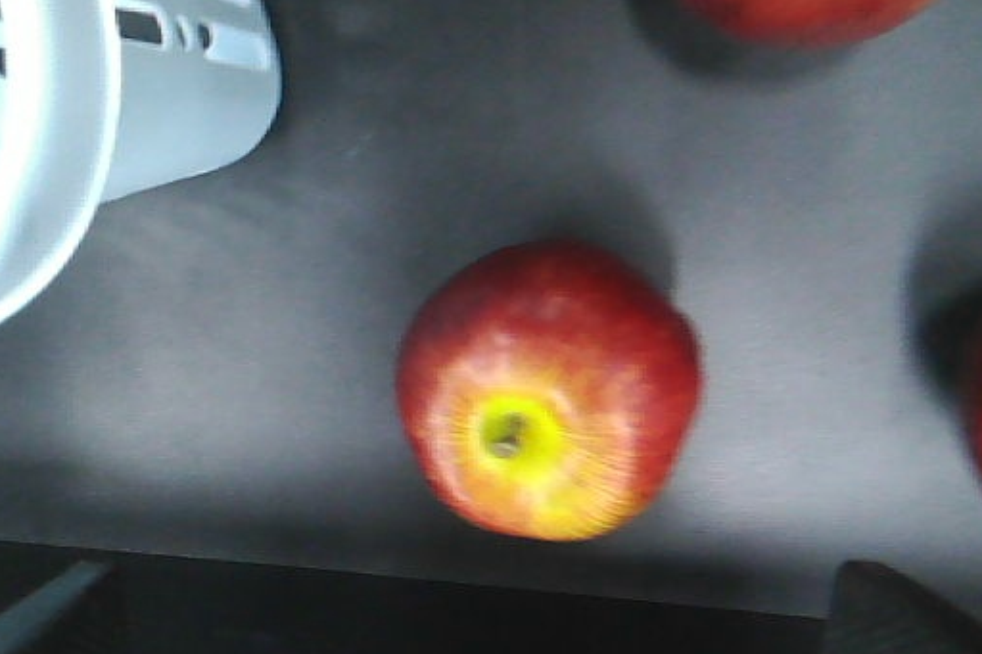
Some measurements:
<question>is the red apple at (549, 373) left of the jaws</question>
<answer>no</answer>
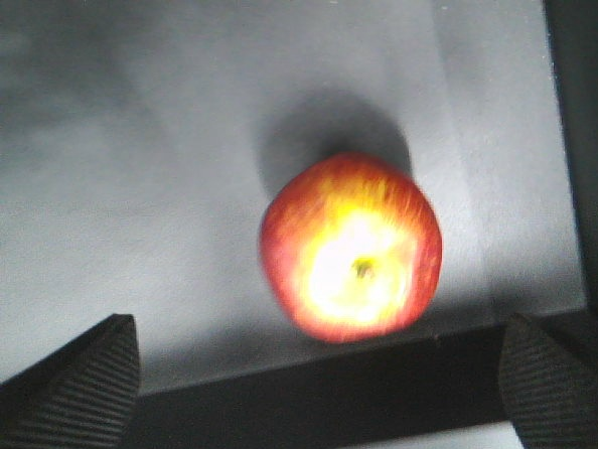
<question>is the apple left of the jaws</question>
<answer>no</answer>
